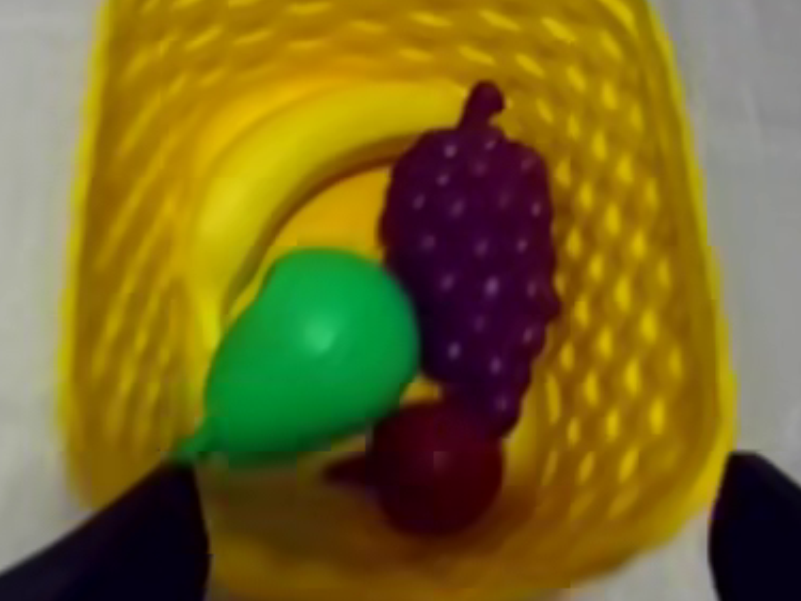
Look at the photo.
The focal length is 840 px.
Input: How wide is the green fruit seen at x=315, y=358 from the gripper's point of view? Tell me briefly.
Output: Best guess: 5.5 cm.
